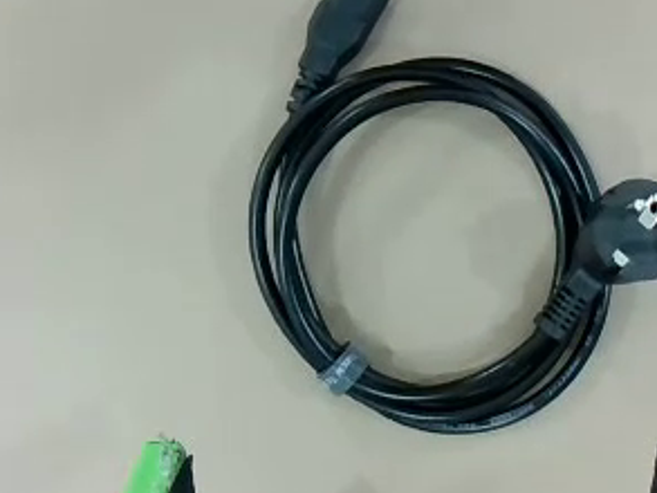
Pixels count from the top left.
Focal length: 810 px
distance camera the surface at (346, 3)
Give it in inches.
Approximately 11.9 in.
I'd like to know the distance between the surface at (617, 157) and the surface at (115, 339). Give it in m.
Approximately 0.216 m.
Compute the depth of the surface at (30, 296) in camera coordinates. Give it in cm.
Approximately 32.6 cm.
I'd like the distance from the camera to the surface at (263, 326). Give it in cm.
Approximately 31.9 cm.
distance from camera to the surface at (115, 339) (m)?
Approximately 0.323 m.
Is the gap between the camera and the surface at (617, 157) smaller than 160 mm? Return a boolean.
False
